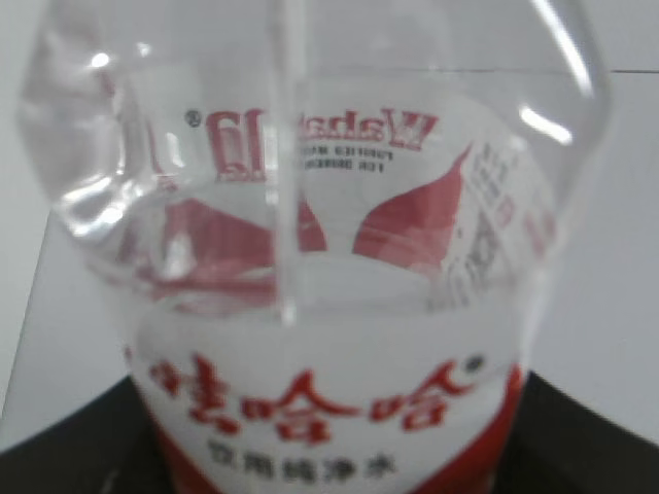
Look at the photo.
* **sensor-to-point (60, 278) distance:** 35 cm
* **point (63, 374) distance from viewpoint:** 33 cm
* **point (26, 15) observed depth:** 38 cm
* **additional distance point (56, 341) beyond point (524, 470):** 28 cm
